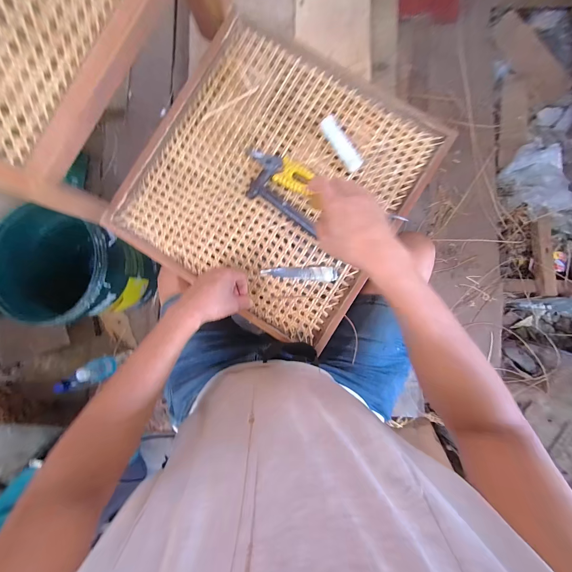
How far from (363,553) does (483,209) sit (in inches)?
43.18

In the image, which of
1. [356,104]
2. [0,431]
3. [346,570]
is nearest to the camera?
[346,570]

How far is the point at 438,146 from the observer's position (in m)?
0.462

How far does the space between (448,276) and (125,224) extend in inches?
37.79

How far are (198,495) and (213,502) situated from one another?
0.013 m

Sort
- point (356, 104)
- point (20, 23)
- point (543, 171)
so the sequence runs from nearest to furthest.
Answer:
point (20, 23), point (356, 104), point (543, 171)

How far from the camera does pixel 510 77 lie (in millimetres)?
1104

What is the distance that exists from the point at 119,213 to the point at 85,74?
0.687 ft

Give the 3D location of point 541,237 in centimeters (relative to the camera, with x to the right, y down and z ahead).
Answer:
(99.3, -18.9, 100.0)

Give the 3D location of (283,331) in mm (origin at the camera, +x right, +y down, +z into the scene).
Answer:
(-4, 84, 471)

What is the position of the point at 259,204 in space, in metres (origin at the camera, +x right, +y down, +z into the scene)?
(-0.048, -0.152, 0.477)

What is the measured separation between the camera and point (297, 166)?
459 mm

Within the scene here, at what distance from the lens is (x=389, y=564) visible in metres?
0.165

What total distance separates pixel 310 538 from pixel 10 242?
0.922 m

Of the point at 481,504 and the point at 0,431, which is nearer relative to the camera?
the point at 481,504

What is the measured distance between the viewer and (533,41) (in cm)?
103.1

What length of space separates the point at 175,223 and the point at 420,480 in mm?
507

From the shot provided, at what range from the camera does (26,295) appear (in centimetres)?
72.1

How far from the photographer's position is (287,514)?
189 mm

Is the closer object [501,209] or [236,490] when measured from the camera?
[236,490]

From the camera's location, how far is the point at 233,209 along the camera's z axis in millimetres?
479

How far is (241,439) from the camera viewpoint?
0.253m
